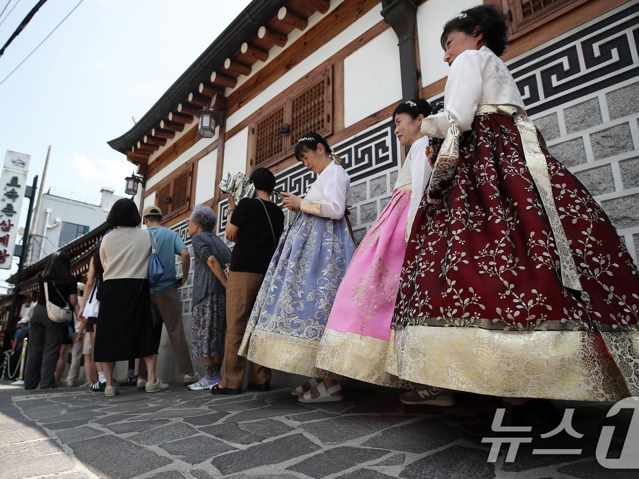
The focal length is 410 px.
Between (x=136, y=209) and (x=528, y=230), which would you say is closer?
(x=528, y=230)

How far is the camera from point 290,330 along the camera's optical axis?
2.50m

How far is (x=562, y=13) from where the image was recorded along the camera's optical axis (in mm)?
2712

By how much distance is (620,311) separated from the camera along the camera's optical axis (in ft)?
4.39

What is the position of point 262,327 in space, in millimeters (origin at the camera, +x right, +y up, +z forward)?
(-365, -561, 2599)

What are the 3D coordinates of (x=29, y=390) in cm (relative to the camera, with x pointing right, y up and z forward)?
(-368, -192, 519)

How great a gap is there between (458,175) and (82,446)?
2091mm

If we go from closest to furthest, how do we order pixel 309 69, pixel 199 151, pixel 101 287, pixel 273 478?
pixel 273 478 < pixel 101 287 < pixel 309 69 < pixel 199 151

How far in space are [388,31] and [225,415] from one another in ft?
11.9

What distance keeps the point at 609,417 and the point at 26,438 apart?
2761 millimetres

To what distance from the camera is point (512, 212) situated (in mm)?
1541

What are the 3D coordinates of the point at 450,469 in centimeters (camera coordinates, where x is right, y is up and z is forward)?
(43, -75, 132)

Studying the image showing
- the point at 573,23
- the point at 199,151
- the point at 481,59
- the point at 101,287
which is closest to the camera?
the point at 481,59

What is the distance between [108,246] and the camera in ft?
12.4

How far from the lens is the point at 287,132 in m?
4.95

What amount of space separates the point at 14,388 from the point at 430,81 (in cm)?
693

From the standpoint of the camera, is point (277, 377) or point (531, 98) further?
point (277, 377)

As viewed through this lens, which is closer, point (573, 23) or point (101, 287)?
point (573, 23)

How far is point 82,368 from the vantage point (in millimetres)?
8620

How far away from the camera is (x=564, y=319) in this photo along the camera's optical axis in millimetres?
1267

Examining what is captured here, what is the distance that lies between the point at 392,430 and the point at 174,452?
937mm

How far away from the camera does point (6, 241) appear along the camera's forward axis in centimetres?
1507

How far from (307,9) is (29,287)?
12216mm
